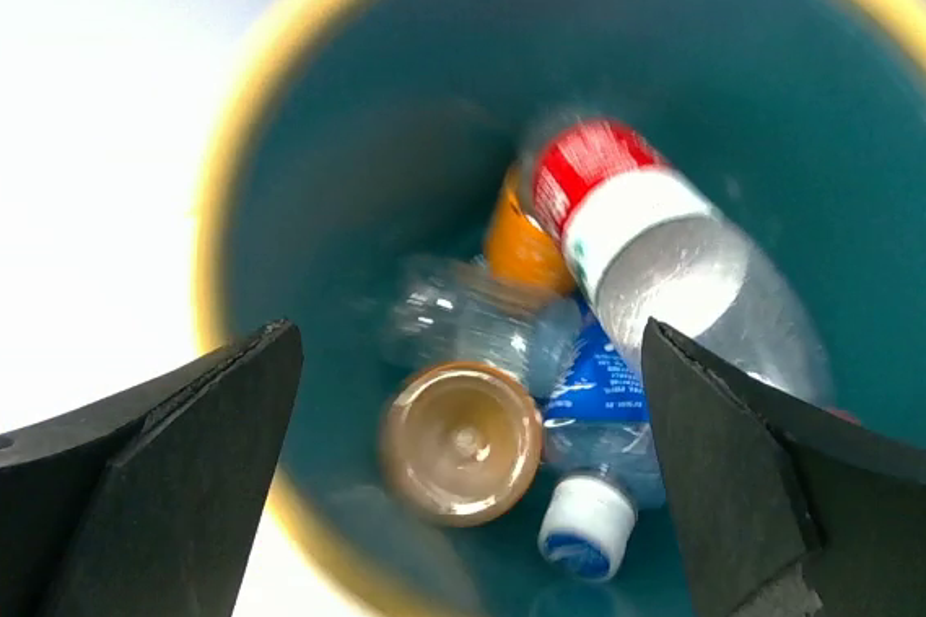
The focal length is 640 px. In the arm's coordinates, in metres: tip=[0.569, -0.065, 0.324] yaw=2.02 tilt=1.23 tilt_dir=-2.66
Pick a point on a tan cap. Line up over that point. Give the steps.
Tan cap: pixel (461, 433)
Where the gripper would land: (506, 402)
Gap right in the picture ≈ -0.019 m
Gap up in the picture ≈ -0.012 m
Picture right, in the arm's axes = (cos(yaw), sin(yaw)) = (cos(2.02), sin(2.02)) = (-0.434, 0.901)
Picture up, in the arm's axes = (-sin(yaw), cos(yaw)) = (-0.901, -0.434)
Move = gap right · picture right + gap up · picture up = -0.019 · (-0.434, 0.901) + (-0.012) · (-0.901, -0.434) = (0.019, -0.012) m
Goal = tip + move = (0.569, -0.065) + (0.019, -0.012) = (0.588, -0.077) m
Distance to move = √(0.019² + (-0.012)²) = 0.022 m
Already lined up (within 0.02 m)? 0.022 ≥ 0.02, so no
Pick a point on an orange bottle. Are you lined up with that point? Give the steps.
Orange bottle: pixel (523, 254)
Where the gripper would land: (506, 402)
Gap right in the picture ≈ 0.006 m
Gap up in the picture ≈ 0.077 m
Picture right, in the arm's axes = (cos(yaw), sin(yaw)) = (cos(2.02), sin(2.02)) = (-0.434, 0.901)
Picture up, in the arm's axes = (-sin(yaw), cos(yaw)) = (-0.901, -0.434)
Move = gap right · picture right + gap up · picture up = 0.006 · (-0.434, 0.901) + 0.077 · (-0.901, -0.434) = (-0.072, -0.028) m
Goal = tip + move = (0.569, -0.065) + (-0.072, -0.028) = (0.497, -0.093) m
Distance to move = √((-0.072)² + (-0.028)²) = 0.077 m
Lined up (within 0.02 m)? 0.077 ≥ 0.02, so no
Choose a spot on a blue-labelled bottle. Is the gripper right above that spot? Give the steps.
Blue-labelled bottle: pixel (599, 445)
Where the gripper would land: (506, 402)
Gap right in the picture ≈ 0.037 m
Gap up in the picture ≈ -0.017 m
Picture right, in the arm's axes = (cos(yaw), sin(yaw)) = (cos(2.02), sin(2.02)) = (-0.434, 0.901)
Picture up, in the arm's axes = (-sin(yaw), cos(yaw)) = (-0.901, -0.434)
Move = gap right · picture right + gap up · picture up = 0.037 · (-0.434, 0.901) + (-0.017) · (-0.901, -0.434) = (-0.001, 0.041) m
Goal = tip + move = (0.569, -0.065) + (-0.001, 0.041) = (0.568, -0.024) m
Distance to move = √((-0.001)² + 0.041²) = 0.041 m
Lined up (within 0.02 m)? 0.041 ≥ 0.02, so no
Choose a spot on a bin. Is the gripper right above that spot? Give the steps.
Bin: pixel (694, 8)
Where the gripper would land: (506, 402)
Gap right in the picture ≈ 0.078 m
Gap up in the picture ≈ 0.142 m
Picture right, in the arm's axes = (cos(yaw), sin(yaw)) = (cos(2.02), sin(2.02)) = (-0.434, 0.901)
Picture up, in the arm's axes = (-sin(yaw), cos(yaw)) = (-0.901, -0.434)
Move = gap right · picture right + gap up · picture up = 0.078 · (-0.434, 0.901) + 0.142 · (-0.901, -0.434) = (-0.162, 0.009) m
Goal = tip + move = (0.569, -0.065) + (-0.162, 0.009) = (0.407, -0.056) m
Distance to move = √((-0.162)² + 0.009²) = 0.162 m
Lined up (within 0.02 m)? 0.162 ≥ 0.02, so no
